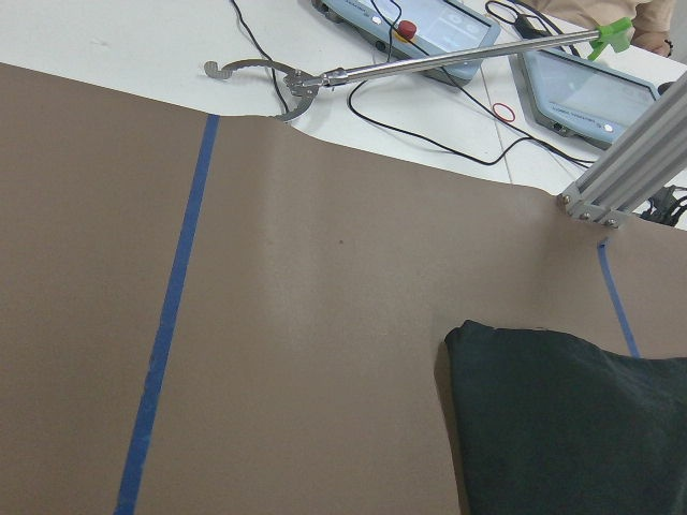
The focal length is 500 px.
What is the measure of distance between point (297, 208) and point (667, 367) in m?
0.36

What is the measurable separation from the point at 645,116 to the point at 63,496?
517 millimetres

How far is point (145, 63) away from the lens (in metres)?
0.61

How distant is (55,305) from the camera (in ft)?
1.02

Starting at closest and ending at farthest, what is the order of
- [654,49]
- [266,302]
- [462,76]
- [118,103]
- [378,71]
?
[266,302]
[118,103]
[378,71]
[462,76]
[654,49]

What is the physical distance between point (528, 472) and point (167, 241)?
301 millimetres

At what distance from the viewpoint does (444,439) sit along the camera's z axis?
13.54 inches

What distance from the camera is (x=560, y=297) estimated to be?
45.5cm

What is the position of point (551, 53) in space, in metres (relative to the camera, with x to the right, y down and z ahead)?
(0.381, -0.381, 0.916)

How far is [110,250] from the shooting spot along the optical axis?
34.4 cm

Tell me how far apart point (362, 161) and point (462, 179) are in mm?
107

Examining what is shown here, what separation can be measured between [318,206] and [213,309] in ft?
0.44

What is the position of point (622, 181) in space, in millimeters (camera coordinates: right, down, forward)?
(268, -76, 480)

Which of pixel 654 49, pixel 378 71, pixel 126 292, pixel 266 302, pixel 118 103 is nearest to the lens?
pixel 126 292

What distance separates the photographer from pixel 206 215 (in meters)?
0.38

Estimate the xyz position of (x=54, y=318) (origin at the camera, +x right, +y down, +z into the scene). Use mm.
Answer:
(-179, 36, 308)

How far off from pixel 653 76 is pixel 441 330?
1.02 m

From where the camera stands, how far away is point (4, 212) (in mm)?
335

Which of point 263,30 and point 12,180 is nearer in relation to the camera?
point 12,180

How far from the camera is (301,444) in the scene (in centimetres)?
31.2

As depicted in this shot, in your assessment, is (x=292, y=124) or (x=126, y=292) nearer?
(x=126, y=292)

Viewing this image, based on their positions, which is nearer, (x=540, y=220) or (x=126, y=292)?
(x=126, y=292)

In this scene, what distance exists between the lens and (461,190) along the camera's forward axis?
0.49 metres
